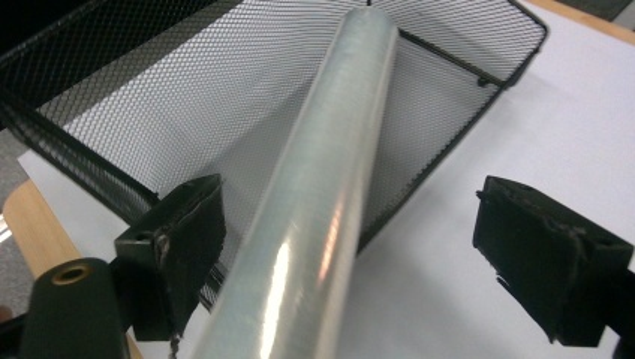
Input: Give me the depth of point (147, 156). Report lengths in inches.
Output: Approximately 12.4 in
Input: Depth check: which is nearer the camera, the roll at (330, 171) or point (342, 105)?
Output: The roll at (330, 171)
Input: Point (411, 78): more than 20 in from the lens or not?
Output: No
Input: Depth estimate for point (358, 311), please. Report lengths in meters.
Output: Approximately 0.239 m
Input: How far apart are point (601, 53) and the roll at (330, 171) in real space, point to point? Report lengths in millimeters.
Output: Approximately 327 mm
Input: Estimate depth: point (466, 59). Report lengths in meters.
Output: Approximately 0.310 m
